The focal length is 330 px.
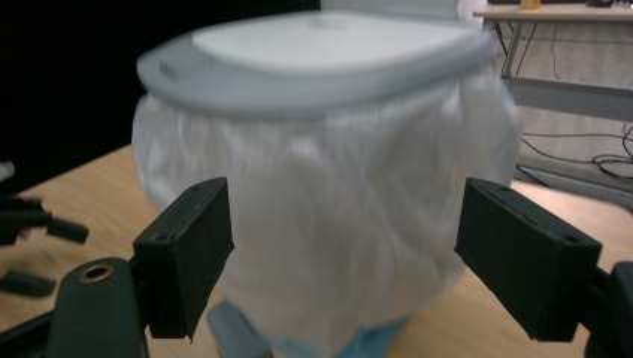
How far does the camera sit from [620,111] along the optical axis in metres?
1.424

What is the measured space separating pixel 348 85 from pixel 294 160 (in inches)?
1.47

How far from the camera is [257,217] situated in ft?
0.461

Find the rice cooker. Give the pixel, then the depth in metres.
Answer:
(321, 179), 0.133 metres

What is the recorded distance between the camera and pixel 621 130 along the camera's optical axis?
185.3cm

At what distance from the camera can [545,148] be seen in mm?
1741

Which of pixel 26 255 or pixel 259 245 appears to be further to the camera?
pixel 26 255

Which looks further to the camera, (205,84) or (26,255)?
(26,255)

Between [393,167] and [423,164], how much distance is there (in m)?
0.019

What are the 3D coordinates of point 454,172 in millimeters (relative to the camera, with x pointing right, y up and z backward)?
(72, 4, -166)

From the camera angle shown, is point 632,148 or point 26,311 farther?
point 632,148

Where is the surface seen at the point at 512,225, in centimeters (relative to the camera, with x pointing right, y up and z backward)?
(4.6, -1.1, -7.6)

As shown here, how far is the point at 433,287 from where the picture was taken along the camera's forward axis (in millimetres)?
199

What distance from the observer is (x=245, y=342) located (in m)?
0.268

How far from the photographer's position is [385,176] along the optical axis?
0.474ft

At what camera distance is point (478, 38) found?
179mm

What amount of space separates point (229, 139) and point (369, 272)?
0.095 meters

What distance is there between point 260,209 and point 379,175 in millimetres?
53
